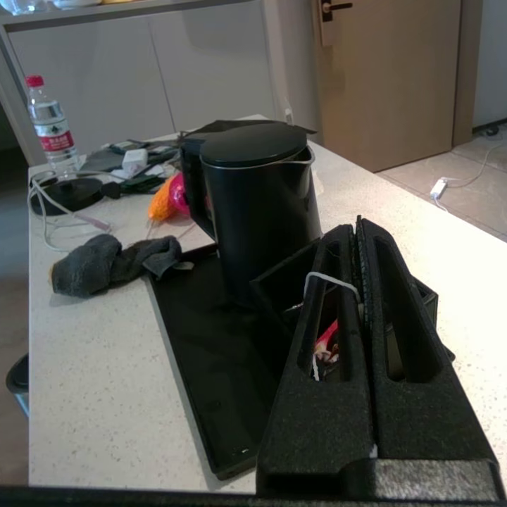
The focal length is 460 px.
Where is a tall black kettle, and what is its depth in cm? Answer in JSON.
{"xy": [246, 163], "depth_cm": 45.1}
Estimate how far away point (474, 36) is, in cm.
255.0
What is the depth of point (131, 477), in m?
0.378
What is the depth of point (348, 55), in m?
2.342
